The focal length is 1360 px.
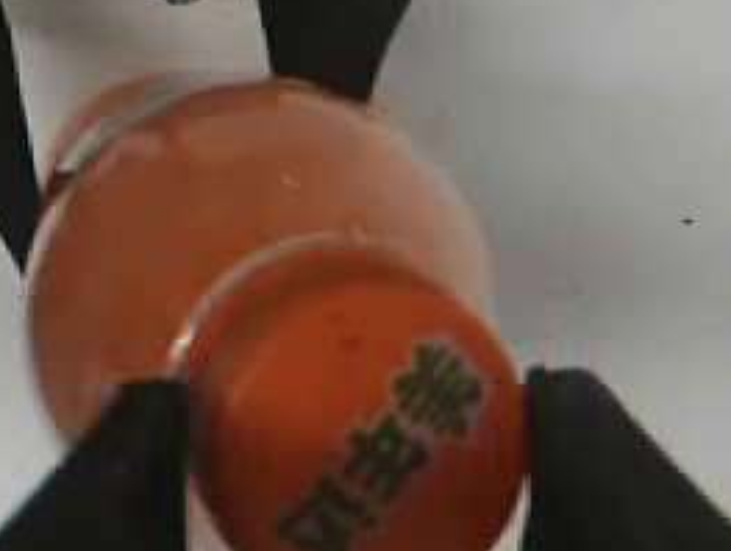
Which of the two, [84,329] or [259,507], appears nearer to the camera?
[259,507]

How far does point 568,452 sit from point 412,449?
0.068 feet

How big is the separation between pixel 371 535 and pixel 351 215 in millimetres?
43

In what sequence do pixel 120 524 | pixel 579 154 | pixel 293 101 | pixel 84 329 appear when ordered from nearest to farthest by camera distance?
1. pixel 120 524
2. pixel 84 329
3. pixel 293 101
4. pixel 579 154

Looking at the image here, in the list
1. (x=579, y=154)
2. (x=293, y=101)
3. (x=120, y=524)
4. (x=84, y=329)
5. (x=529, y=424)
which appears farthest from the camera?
(x=579, y=154)

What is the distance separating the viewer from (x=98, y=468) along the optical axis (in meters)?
0.100

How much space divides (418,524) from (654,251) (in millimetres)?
282

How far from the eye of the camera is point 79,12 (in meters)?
0.343

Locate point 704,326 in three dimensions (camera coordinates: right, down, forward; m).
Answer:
(0.099, 0.015, 0.397)

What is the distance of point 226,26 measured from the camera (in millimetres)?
352

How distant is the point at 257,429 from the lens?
118 millimetres

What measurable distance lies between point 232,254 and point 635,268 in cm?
26.5

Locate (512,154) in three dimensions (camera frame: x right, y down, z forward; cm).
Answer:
(4.1, -3.4, 37.8)

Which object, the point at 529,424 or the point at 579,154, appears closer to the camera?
the point at 529,424

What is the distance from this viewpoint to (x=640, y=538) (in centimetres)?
9.0

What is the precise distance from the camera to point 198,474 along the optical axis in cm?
12.1

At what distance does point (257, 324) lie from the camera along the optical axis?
12.1cm

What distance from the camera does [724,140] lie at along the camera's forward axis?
391 mm

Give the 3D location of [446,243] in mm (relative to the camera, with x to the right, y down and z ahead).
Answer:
(10, -4, 166)

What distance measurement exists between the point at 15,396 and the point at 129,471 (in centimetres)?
26.9

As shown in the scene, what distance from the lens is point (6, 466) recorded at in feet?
1.179

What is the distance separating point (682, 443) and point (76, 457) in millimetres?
322

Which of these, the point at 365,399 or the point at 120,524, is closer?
the point at 120,524
